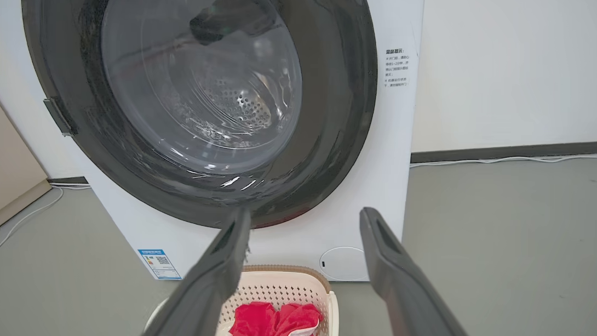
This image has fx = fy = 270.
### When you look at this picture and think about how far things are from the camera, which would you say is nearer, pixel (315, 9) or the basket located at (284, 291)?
It looks like pixel (315, 9) is nearer.

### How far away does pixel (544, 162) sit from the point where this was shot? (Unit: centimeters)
Maybe 98.3 centimeters.

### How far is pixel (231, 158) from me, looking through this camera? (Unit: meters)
I'd estimate 0.497 meters.

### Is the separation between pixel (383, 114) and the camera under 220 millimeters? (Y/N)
N

